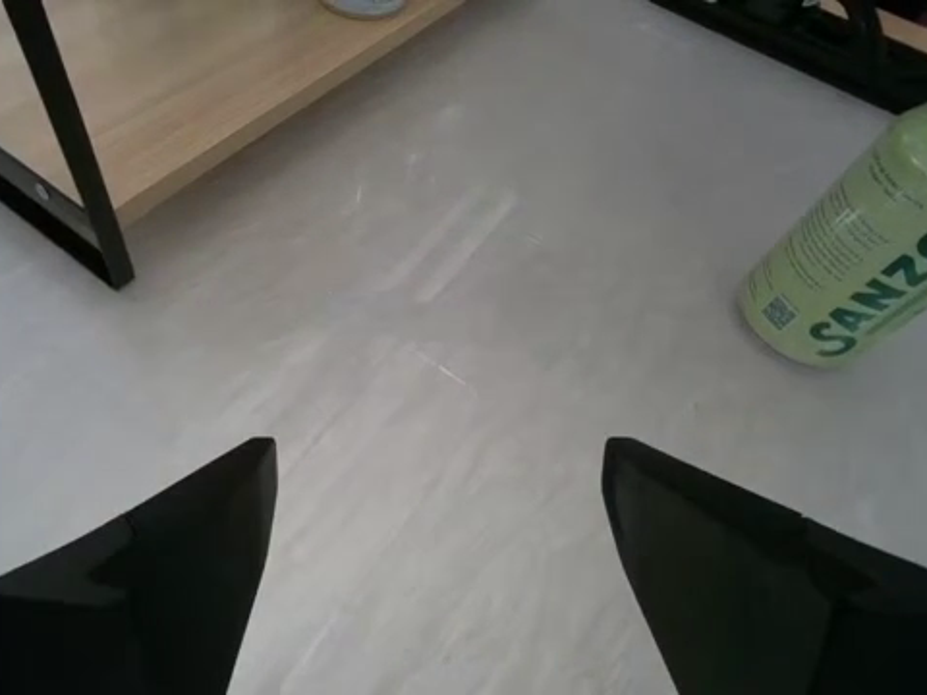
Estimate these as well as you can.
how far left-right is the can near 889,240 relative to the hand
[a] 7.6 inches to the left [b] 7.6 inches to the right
[b] 7.6 inches to the right
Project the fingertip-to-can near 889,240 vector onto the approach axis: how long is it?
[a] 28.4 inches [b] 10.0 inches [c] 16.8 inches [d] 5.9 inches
[d] 5.9 inches
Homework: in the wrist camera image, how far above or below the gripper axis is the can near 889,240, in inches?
0.5 inches up.
